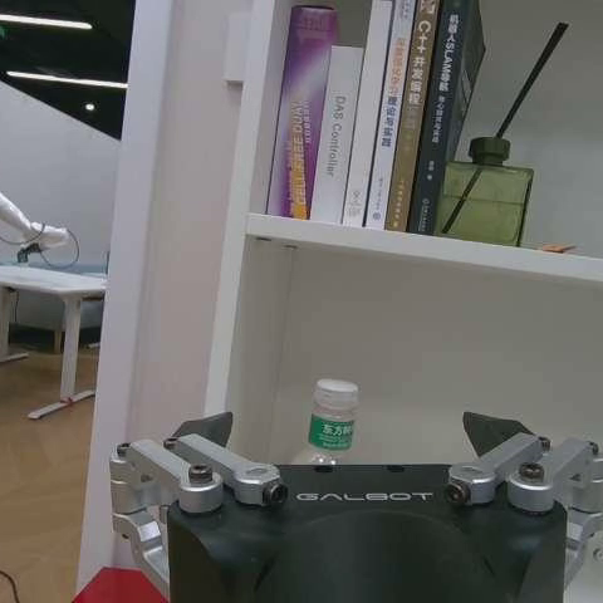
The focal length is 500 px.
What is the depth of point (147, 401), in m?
0.707
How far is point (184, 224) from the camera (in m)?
0.681
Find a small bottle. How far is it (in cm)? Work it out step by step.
Location: (334, 396)
Edge pixels: (310, 419), (352, 432)
Apparent size = sqrt((352 - 310)**2 + (432 - 419)**2) = 44 px
Actual size ~ 4.0 cm
Depth = focal length * actual size / apparent size = 500 * 4.0 / 44 = 45.5 cm
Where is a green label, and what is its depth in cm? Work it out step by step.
Location: (328, 434)
Edge pixels: (309, 430), (351, 437)
Apparent size = sqrt((351 - 309)**2 + (437 - 430)**2) = 43 px
Actual size ~ 3.8 cm
Depth = focal length * actual size / apparent size = 500 * 3.8 / 43 = 44.2 cm
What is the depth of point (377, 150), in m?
0.451
